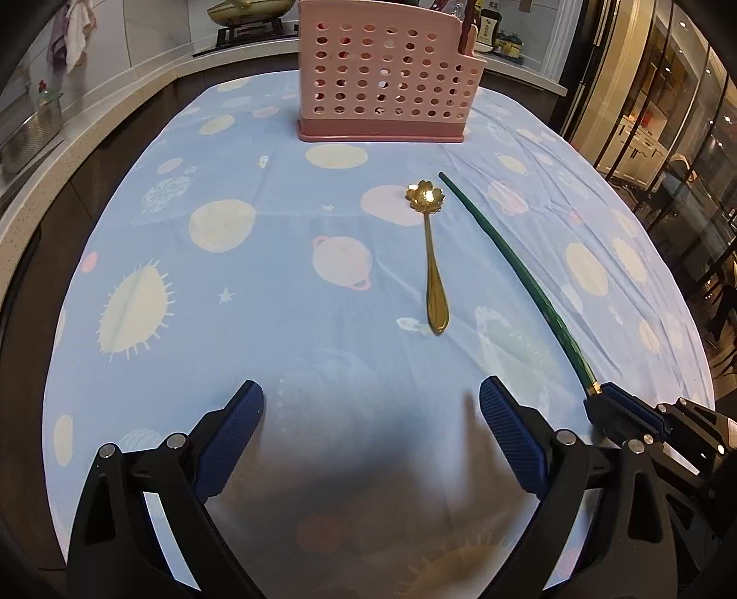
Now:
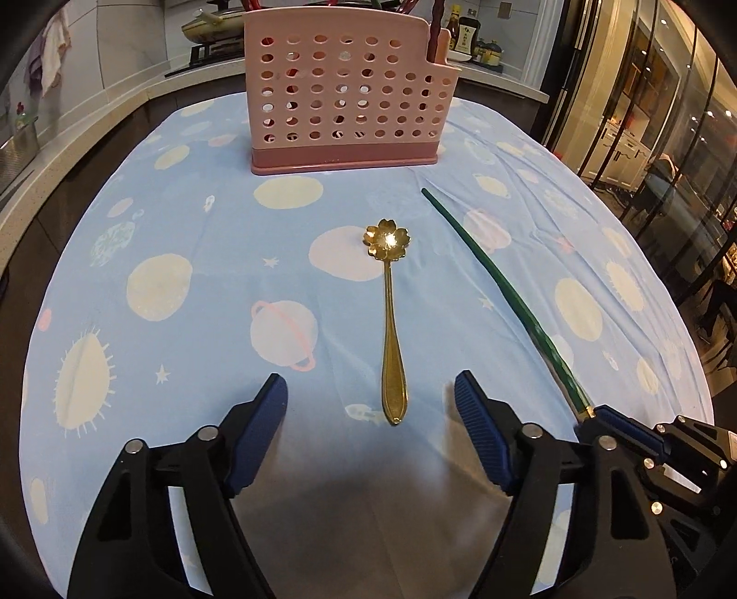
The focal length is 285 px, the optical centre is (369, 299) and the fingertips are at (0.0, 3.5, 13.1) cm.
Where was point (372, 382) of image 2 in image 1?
[419, 301]
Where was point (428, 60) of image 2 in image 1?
[459, 52]
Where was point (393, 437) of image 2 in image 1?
[438, 345]
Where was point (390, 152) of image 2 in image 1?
[424, 129]
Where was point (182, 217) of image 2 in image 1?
[238, 171]
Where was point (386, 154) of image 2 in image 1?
[420, 130]
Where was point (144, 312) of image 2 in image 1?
[207, 245]
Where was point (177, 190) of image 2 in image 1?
[228, 151]
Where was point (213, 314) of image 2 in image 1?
[278, 245]
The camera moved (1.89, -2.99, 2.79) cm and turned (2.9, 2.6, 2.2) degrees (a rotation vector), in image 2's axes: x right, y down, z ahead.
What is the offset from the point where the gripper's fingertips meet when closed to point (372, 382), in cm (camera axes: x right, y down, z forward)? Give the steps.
In image 1: (419, 301)
Lens distortion: small
With the camera's turn undone = (419, 301) rotated by (-2.9, -2.6, -2.2) degrees = (406, 314)
Parallax in y = 314 - 382 = -68 px
Pixels from centre = 314 - 299 = 15 px
Depth = (focal length · move down - pixels from centre · move ahead) / parallax = (285 · (-2.99) - 15 · 2.79) / (-68) = (-852.15 - 41.85) / (-68) = -894 / (-68) = 13.1 cm
Right of the camera = (x - centre x) · depth / focal length = (372 - 369) · 13.1 / 285 = 0.1 cm
Down from the camera = (y - centre y) · depth / focal length = (382 - 299) · 13.1 / 285 = 3.8 cm
From the fingertips = (right, down, depth) - fingertips = (0.1, 3.8, 13.1) - (0.0, 3.5, 13.1) = (0.1, 0.3, 0.0) cm
Would closing now pinch that exact spot? yes
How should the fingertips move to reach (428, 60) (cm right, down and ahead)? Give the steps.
In image 1: (459, 52)
Lens distortion: too large to triangulate
Estimated depth ≈ 16.9 cm
Right of the camera ≈ 4.9 cm
Down from the camera ≈ -19.8 cm
From the fingertips = (right, down, depth) - fingertips = (4.9, -19.8, 16.9) - (0.0, 3.5, 13.1) = (4.9, -23.3, 3.8) cm
Would closing now pinch that exact spot? no
